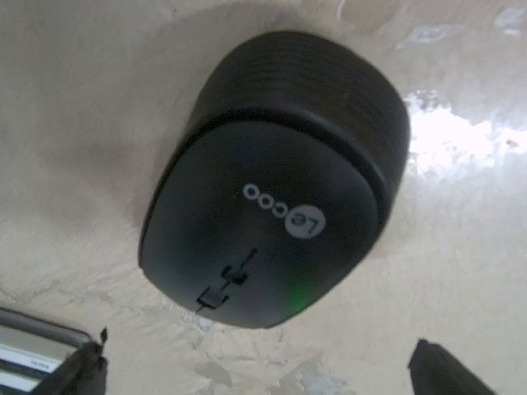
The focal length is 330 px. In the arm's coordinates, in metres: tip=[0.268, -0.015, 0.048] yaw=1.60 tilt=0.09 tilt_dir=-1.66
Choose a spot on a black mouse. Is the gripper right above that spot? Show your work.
Black mouse: at (269, 209)
Where the gripper would land: (275, 276)
Offset right in the picture ≈ 0.000 m
Offset up in the picture ≈ 0.047 m
Picture right, in the arm's axes = (cos(yaw), sin(yaw)) = (cos(1.60), sin(1.60)) = (-0.029, 1.000)
Picture up, in the arm's axes = (-sin(yaw), cos(yaw)) = (-1.000, -0.029)
Move = offset right × picture right + offset up × picture up = 0.000 × (-0.029, 1.000) + 0.047 × (-1.000, -0.029) = (-0.047, -0.001) m
Target = tip + move = (0.268, -0.015) + (-0.047, -0.001) = (0.221, -0.016) m
Length of the move = √((-0.047)² + (-0.001)²) = 0.047 m
Lined up (within 0.02 m)? 0.047 ≥ 0.02, so no
